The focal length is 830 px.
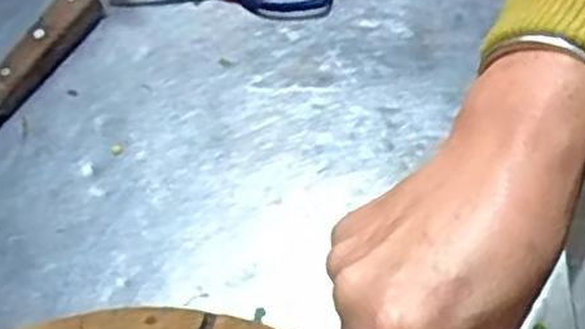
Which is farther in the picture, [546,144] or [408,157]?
[408,157]

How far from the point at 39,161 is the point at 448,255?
0.447 m

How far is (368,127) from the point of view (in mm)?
629

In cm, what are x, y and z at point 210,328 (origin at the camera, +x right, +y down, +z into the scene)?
(-4.5, 9.1, 46.6)

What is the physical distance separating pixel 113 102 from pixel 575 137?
1.483ft

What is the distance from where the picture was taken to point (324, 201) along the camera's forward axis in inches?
23.58

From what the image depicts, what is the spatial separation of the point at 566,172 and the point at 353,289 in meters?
0.088

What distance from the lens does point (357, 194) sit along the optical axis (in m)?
0.600

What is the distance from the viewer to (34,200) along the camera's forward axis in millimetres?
638

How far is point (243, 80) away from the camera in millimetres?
668

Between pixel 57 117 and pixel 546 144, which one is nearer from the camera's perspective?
pixel 546 144

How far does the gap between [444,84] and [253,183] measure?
164 mm

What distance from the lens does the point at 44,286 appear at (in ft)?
1.952

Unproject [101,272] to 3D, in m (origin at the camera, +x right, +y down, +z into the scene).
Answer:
(-0.131, 0.076, 0.597)

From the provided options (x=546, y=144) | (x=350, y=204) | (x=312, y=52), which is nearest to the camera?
(x=546, y=144)

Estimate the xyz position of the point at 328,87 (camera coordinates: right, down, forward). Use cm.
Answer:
(2.9, -5.9, 65.1)

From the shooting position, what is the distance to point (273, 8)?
70.0cm

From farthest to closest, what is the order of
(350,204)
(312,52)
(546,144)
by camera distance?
(312,52) > (350,204) > (546,144)

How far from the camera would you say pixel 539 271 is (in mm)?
288

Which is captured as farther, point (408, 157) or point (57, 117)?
point (57, 117)

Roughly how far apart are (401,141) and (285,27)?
14.7cm

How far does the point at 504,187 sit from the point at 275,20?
43.0 centimetres

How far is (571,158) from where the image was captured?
0.967ft
